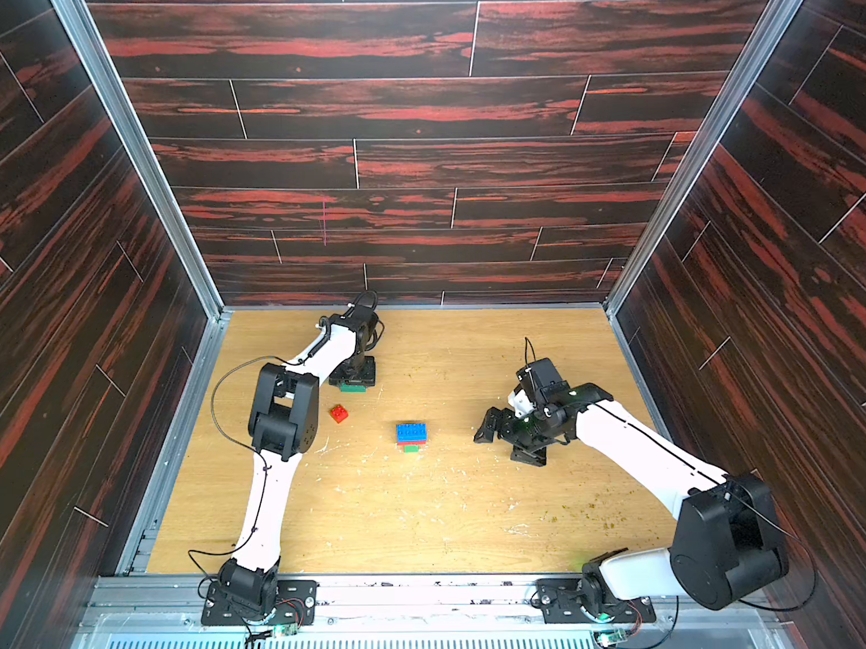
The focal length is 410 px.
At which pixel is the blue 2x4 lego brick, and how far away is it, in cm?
(406, 432), 89.0 cm
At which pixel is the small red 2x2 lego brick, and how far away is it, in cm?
(337, 412), 98.5 cm
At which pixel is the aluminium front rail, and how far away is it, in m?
(118, 613), 0.742 m
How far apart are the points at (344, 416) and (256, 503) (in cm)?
36.8
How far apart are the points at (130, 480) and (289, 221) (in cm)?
67.7
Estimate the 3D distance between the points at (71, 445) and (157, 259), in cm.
45.5
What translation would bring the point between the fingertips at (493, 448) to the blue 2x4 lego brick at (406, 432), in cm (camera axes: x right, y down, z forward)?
-17.7, -2.6, 4.0
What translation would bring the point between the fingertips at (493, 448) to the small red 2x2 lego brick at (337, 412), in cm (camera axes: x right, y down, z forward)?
-34.0, -5.4, 13.5
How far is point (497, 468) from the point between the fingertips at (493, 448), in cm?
9.3
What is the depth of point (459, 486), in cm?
89.3
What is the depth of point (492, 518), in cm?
85.1
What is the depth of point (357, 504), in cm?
86.8
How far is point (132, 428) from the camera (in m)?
0.885
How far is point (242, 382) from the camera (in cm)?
106.9
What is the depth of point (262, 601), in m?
0.664
